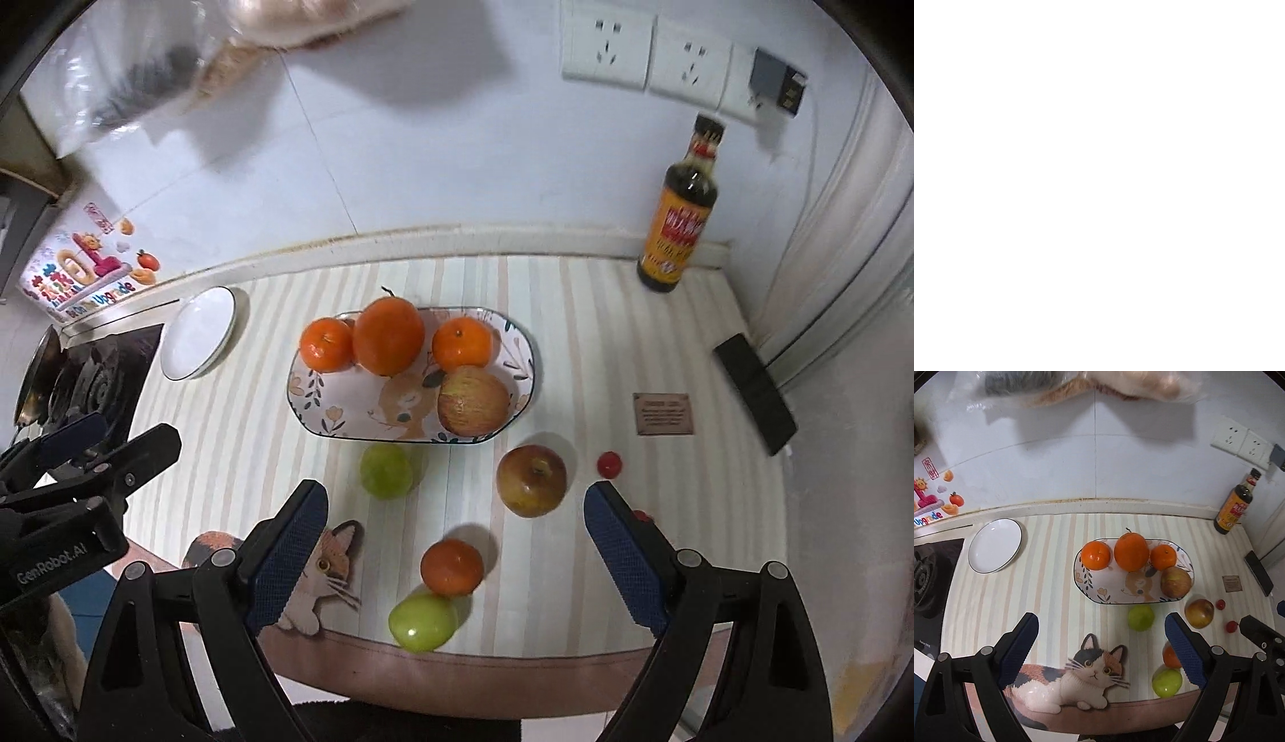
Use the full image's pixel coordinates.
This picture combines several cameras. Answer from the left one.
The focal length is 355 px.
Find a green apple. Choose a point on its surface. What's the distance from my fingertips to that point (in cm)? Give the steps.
Where the fingertips would meet: at (457, 485), depth ~ 12.9 cm
Green apple: at (387, 471), depth ~ 30.4 cm
Forward = object depth - fingertip depth = 30.4 - 12.9 = 17.5 cm
Right of the fingertips ~ -6.1 cm
Down from the fingertips ~ 3.8 cm
Total distance = sqrt(forward**2 + right**2 + down**2) = sqrt(17.5**2 + (-6.1)**2 + 3.8**2) = 18.9 cm
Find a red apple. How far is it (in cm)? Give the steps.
Pixel: (531, 482)
Edges: (528, 443), (535, 518)
Apparent size = sqrt((535 - 528)**2 + (518 - 443)**2) = 75 px
Physical size ~ 6.4 cm
Distance from the camera = focal length * physical size / apparent size = 355 * 6.4 / 75 = 30.3 cm
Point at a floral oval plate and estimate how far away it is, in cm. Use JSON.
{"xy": [513, 338], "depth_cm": 37.2}
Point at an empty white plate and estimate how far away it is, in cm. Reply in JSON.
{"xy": [197, 340], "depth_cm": 46.9}
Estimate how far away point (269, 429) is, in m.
0.392
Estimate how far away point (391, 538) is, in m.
0.324
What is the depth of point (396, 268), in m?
0.468
